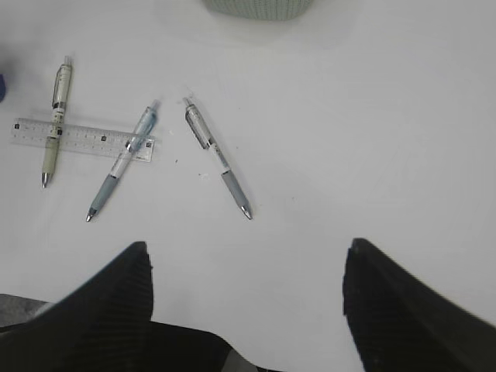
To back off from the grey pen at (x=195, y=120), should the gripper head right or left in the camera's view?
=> right
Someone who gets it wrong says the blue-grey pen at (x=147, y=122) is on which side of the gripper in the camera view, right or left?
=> right
